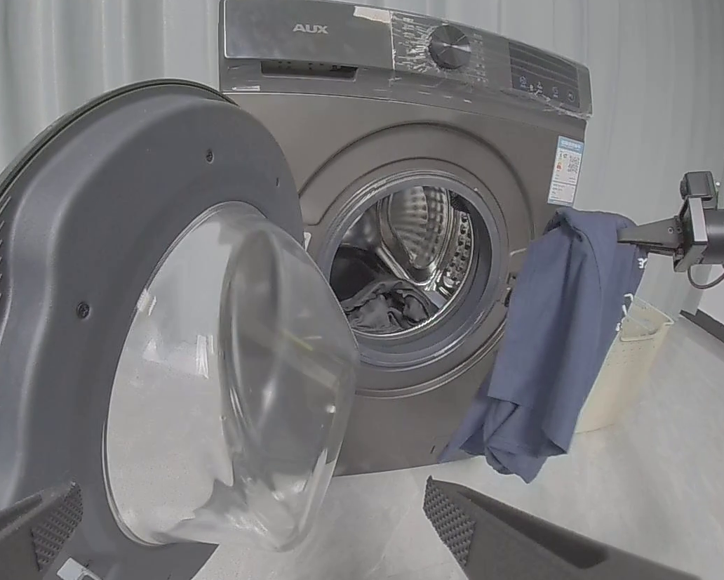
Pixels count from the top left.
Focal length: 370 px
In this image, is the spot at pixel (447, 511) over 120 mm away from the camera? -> No
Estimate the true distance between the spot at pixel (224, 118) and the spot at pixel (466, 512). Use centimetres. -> Roughly 24.2 cm
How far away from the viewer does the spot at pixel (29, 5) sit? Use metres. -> Roughly 0.508 m
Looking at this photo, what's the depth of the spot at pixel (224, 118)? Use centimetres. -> Roughly 21.5 cm
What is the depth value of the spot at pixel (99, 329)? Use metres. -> Roughly 0.134 m
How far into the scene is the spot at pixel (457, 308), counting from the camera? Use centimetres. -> Roughly 70.2 cm
